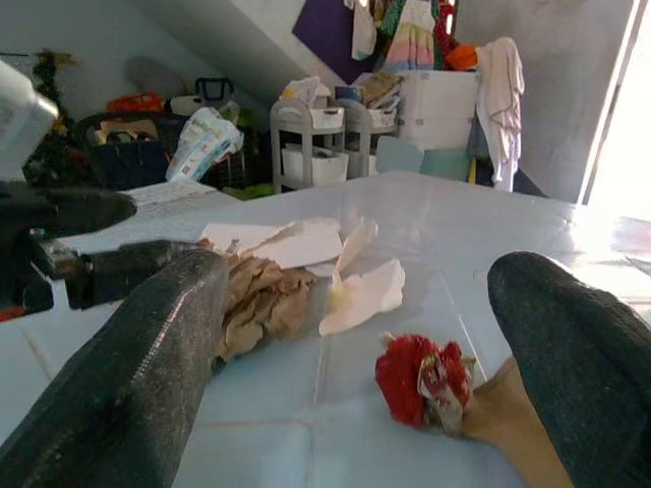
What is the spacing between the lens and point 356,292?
1.114ft

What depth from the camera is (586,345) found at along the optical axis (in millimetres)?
68

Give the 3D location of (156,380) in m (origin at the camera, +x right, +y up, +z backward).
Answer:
(-0.026, -0.022, -0.063)

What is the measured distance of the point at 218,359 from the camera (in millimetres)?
274

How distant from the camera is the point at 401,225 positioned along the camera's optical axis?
566mm

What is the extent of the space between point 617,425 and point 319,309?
0.910 feet

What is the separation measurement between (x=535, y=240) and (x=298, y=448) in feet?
1.46

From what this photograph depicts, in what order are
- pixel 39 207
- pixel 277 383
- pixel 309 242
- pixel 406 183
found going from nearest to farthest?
pixel 39 207 → pixel 277 383 → pixel 309 242 → pixel 406 183

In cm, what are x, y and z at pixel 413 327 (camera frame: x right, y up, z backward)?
(7.2, -7.1, -32.6)

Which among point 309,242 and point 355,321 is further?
point 309,242

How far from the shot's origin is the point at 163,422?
0.215 feet

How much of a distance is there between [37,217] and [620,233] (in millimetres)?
674

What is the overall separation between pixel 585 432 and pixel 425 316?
0.28 meters

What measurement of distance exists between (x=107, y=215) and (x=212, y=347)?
0.19 m

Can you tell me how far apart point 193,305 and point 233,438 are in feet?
0.55

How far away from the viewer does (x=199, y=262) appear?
0.295 ft

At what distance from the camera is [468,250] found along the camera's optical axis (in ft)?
1.61

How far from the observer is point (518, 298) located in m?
0.09

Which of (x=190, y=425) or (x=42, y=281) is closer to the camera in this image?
(x=190, y=425)

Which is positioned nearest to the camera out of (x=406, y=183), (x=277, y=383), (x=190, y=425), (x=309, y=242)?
(x=190, y=425)

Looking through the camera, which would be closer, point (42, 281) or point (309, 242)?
point (42, 281)

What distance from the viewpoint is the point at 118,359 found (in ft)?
0.20

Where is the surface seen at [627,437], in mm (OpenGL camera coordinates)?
(45, -30, -61)
